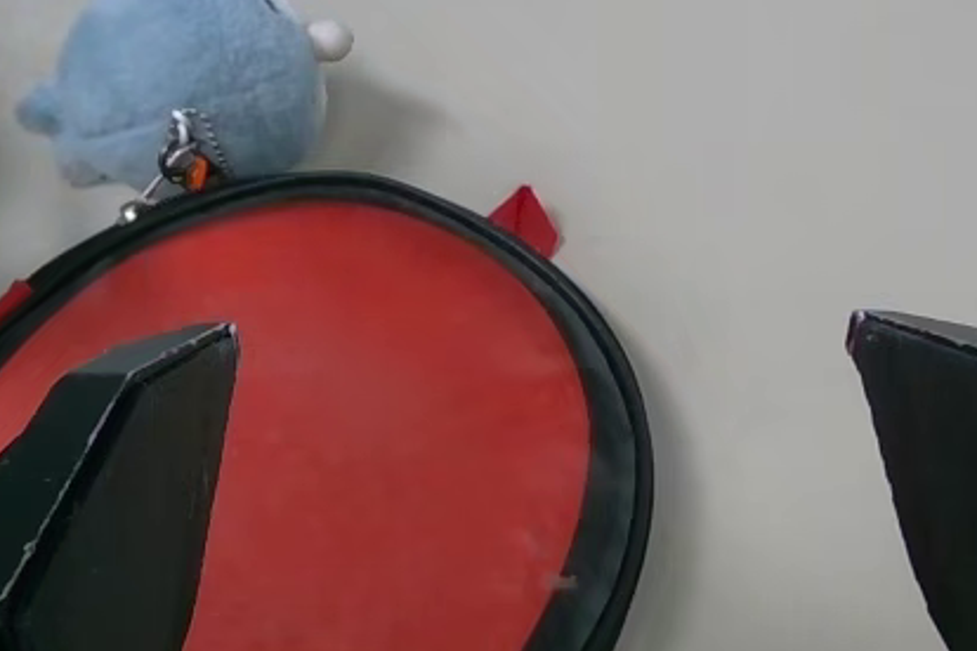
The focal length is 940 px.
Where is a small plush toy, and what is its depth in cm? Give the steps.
Position in the image: (197, 41)
Edges: (76, 24), (297, 160)
Span in pixels = sqrt((297 - 76)^2 + (160 - 24)^2) = 259 px
Real span: about 7.4 cm
Distance from the camera = focal length * real span / span in pixels = 940 * 7.4 / 259 = 26.9 cm
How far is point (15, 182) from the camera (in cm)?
30.5
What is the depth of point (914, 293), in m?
0.264
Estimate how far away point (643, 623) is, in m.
0.212
